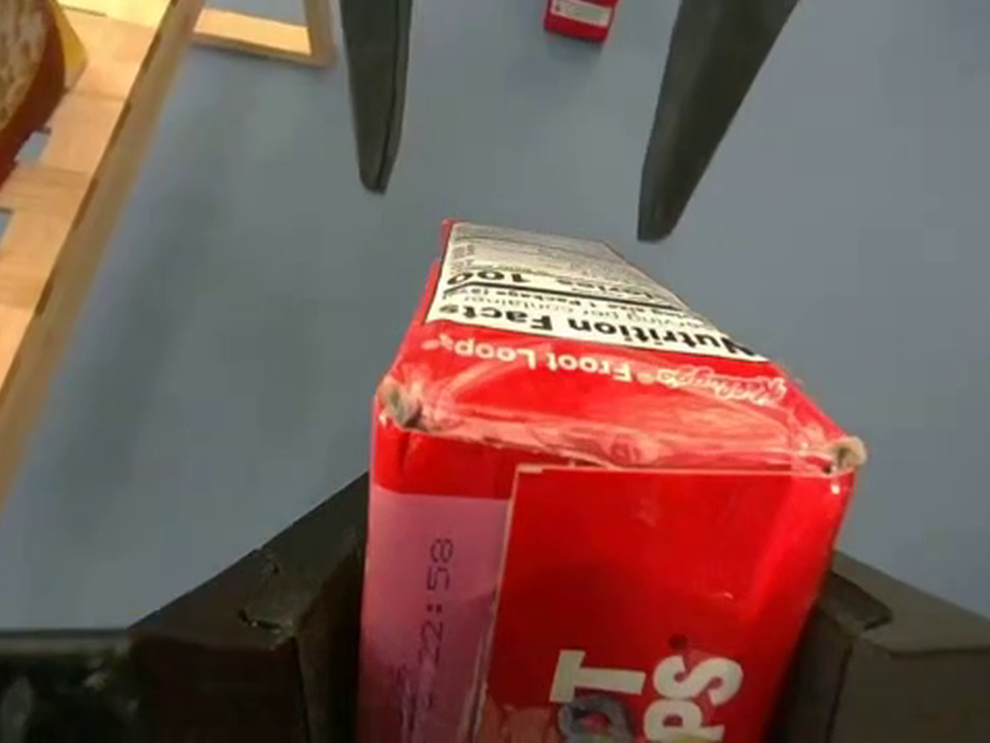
> Up or down from the gripper's aim in the wrist cam: how far to the red cereal box @ (613, 470), in inches?
up by 1.1
> For the red cereal box @ (613, 470), what's the left/right correction for the gripper, in inches?
right by 0.1
